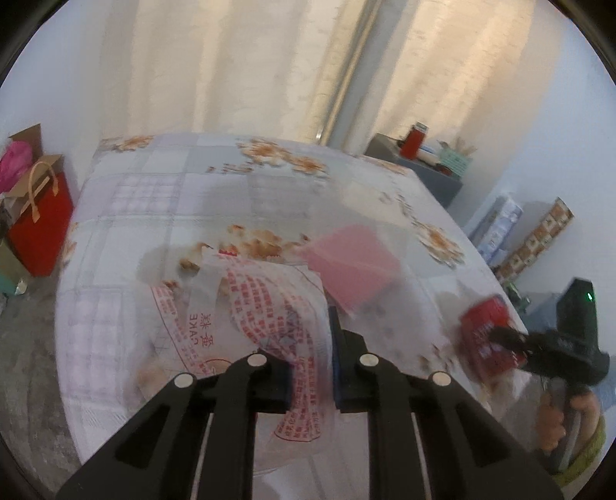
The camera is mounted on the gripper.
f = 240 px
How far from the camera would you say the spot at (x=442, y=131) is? 105.8 centimeters
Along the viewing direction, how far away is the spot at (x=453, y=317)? 24.2 centimeters
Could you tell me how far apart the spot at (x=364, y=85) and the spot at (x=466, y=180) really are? 84.4 centimeters
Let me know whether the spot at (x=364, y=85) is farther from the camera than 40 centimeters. yes
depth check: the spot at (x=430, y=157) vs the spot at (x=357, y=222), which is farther the spot at (x=430, y=157)
